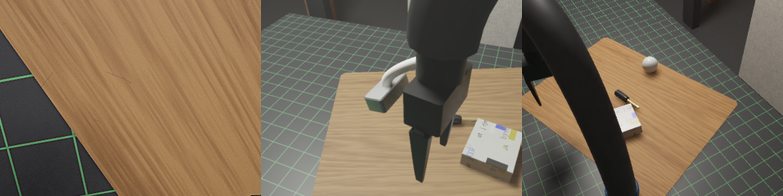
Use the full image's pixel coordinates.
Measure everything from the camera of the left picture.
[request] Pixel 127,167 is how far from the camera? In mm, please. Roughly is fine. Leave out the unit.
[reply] 249
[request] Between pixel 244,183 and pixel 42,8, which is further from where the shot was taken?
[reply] pixel 244,183
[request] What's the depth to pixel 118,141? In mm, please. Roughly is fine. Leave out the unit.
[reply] 244
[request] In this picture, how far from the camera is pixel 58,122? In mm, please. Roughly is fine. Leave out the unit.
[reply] 241
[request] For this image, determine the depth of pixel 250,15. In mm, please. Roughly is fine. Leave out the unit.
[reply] 227
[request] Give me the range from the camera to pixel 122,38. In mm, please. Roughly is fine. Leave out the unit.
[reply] 226
